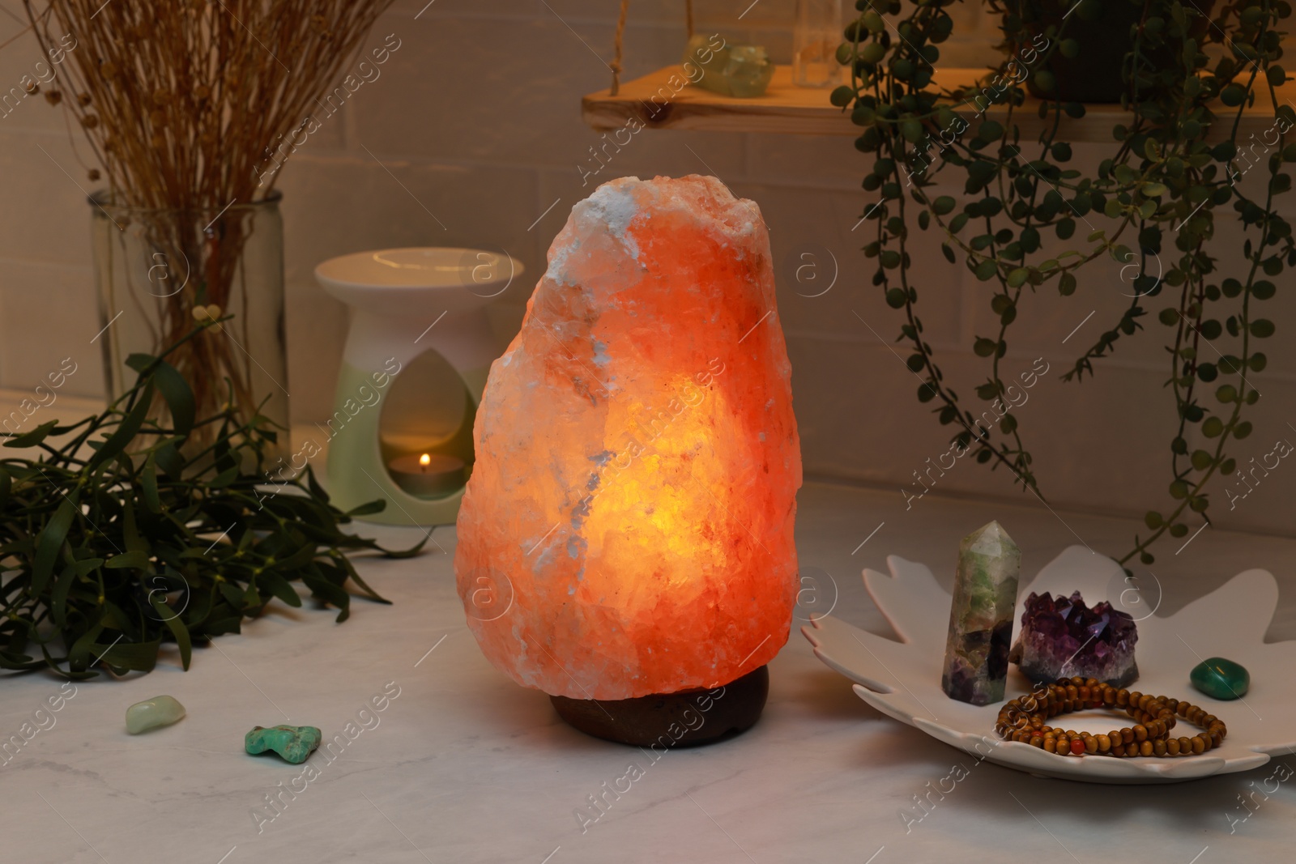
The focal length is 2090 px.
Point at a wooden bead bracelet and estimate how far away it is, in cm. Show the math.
Position in the image: (1114, 742)
Edge pixels: (999, 714), (1228, 732)
Size in the image = √((1228 − 999)² + (732 − 714)²) = 230 px
True size ≈ 8.6 cm
Distance = focal length × true size / size in the image = 2090 × 8.6 / 230 = 78.1 cm
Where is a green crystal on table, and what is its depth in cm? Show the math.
Position in the image: (982, 617)
Edge pixels: (971, 702), (995, 522)
Size in the image = √((995 − 971)² + (702 − 522)²) = 182 px
True size ≈ 7.0 cm
Distance = focal length × true size / size in the image = 2090 × 7.0 / 182 = 80.4 cm
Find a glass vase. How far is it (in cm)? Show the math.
Position in the image: (193, 293)
Edge pixels: (105, 192), (284, 451)
Size in the image = √((284 − 105)² + (451 − 192)²) = 315 px
True size ≈ 16.1 cm
Distance = focal length × true size / size in the image = 2090 × 16.1 / 315 = 106.8 cm
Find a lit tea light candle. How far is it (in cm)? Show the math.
Position in the image: (428, 474)
Edge pixels: (388, 472), (463, 475)
Size in the image = √((463 − 388)² + (475 − 472)²) = 75 px
True size ≈ 3.8 cm
Distance = focal length × true size / size in the image = 2090 × 3.8 / 75 = 105.9 cm
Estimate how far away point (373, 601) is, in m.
0.96
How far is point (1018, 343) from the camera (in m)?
1.06
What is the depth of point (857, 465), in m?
1.12
